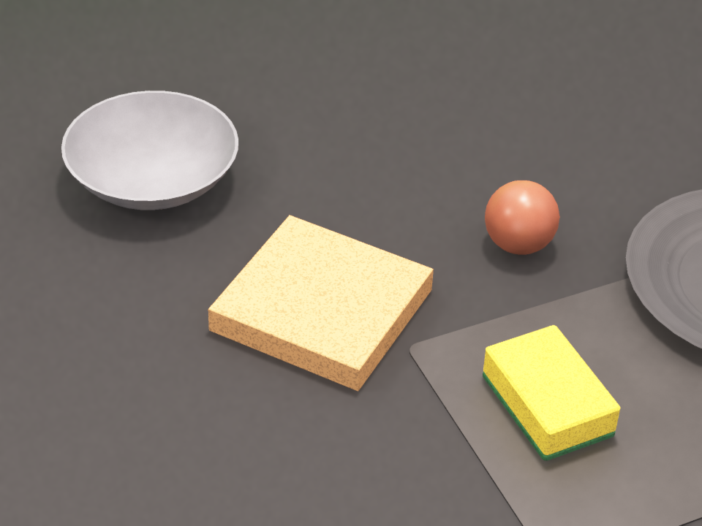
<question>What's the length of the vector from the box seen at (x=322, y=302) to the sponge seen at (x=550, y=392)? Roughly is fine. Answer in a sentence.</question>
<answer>The real-world distance between the box seen at (x=322, y=302) and the sponge seen at (x=550, y=392) is approximately 0.2 meters.</answer>
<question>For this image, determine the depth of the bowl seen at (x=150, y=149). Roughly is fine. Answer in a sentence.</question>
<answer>In this image, the depth of the bowl seen at (x=150, y=149) is roughly 1.6 meters.</answer>
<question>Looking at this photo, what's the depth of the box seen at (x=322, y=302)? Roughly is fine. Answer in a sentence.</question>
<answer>The box seen at (x=322, y=302) is at a depth of 1.4 meters.</answer>
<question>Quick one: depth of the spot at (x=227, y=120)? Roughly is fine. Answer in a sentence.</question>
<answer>Looking through the camera, the spot at (x=227, y=120) is about 1.5 meters away.</answer>
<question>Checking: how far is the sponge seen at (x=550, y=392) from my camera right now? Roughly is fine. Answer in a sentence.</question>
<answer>The image puts the sponge seen at (x=550, y=392) at a depth of 1.3 meters.</answer>
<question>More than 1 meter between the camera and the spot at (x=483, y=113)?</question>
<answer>Yes</answer>
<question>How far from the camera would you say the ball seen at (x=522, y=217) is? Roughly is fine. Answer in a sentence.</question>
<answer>The ball seen at (x=522, y=217) is at a depth of 1.4 meters.</answer>
